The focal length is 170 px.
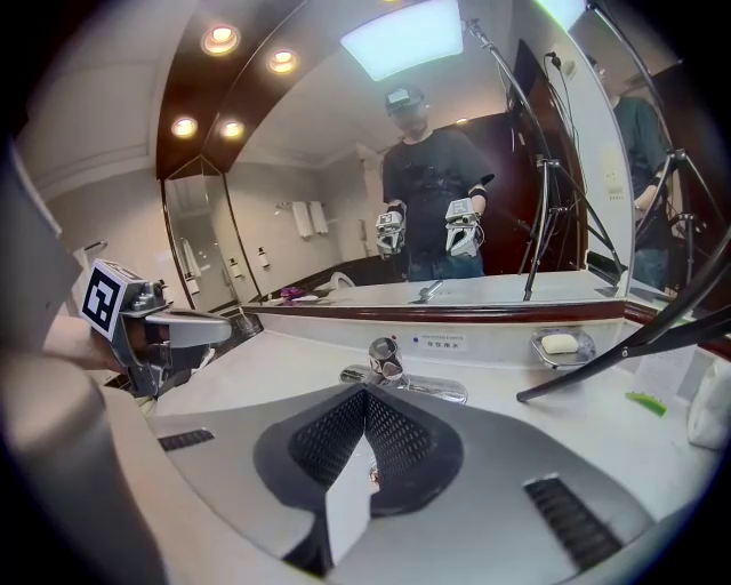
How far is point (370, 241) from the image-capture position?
6.329ft

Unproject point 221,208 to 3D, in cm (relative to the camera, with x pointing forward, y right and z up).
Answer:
(104.0, -115.8, 69.5)

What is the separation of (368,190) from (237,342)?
182.2 centimetres

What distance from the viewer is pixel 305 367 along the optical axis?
449 millimetres

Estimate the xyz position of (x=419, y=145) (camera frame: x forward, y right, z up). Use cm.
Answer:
(63.9, 24.6, 70.4)

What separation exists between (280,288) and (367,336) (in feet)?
4.400

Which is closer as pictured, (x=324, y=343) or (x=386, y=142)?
(x=324, y=343)

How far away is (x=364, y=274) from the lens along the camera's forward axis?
2129 mm

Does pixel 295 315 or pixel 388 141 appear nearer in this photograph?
pixel 295 315

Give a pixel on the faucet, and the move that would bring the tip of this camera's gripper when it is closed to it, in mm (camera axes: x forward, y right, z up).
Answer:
(388, 363), offset (164, 43, -58)

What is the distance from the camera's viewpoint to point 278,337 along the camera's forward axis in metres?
0.680

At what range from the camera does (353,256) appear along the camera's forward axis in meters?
2.093

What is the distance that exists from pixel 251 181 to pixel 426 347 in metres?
1.861

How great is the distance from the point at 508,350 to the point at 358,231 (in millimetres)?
1906

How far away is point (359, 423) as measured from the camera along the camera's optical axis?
0.308ft

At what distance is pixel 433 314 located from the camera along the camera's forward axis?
1.043ft

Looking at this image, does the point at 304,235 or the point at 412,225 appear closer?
the point at 412,225

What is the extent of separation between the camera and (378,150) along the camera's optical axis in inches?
63.11
